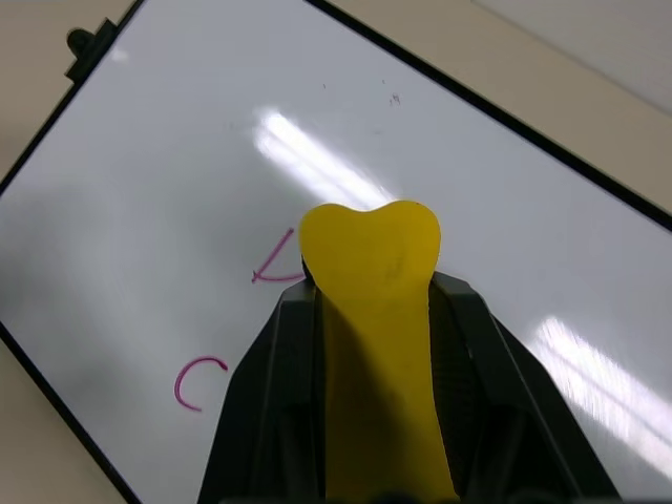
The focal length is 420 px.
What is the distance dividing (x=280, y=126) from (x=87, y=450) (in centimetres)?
15.5

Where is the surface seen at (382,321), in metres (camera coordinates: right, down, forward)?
(0.011, 0.015, 0.091)

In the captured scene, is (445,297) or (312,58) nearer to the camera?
(445,297)

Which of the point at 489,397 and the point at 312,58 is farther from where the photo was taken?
the point at 312,58

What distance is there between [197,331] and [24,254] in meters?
0.095

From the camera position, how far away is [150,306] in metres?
0.171

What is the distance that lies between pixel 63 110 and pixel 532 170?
0.207 meters

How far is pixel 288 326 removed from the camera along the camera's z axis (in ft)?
0.249

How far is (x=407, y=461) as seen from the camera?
0.086 meters

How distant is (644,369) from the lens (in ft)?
0.441

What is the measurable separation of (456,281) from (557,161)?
0.086 meters

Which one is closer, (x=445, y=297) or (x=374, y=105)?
(x=445, y=297)

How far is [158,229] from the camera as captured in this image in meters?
0.175

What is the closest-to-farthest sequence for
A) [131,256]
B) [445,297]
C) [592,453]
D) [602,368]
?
[592,453] < [445,297] < [602,368] < [131,256]

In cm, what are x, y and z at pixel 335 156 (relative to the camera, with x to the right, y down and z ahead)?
(0.2, -3.8, 16.3)

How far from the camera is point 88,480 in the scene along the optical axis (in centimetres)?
16.8

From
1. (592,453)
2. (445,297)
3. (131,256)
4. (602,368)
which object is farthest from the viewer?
(131,256)

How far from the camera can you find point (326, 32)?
0.170 m

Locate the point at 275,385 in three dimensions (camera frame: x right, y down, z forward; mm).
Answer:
(-9, 21, 64)

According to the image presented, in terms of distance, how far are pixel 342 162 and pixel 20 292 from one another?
0.156 m

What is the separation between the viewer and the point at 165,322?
16.8 centimetres

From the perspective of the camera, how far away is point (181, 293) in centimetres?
16.9

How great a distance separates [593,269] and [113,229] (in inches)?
7.43
